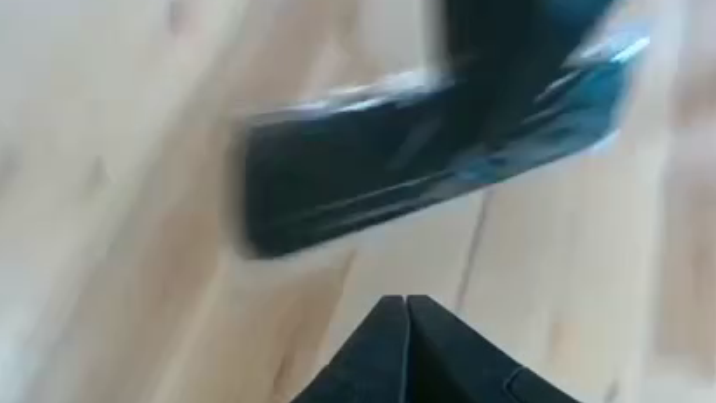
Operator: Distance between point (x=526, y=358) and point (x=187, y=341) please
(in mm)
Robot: Close to 127 mm.
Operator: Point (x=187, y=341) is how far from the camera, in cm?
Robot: About 17.9 cm.
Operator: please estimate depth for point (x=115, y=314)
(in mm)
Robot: That's 175 mm.
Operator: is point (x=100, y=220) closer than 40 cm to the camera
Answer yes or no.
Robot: Yes
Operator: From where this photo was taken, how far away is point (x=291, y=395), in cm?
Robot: I'd say 18.3 cm.
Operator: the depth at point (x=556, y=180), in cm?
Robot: Maybe 25.5 cm.
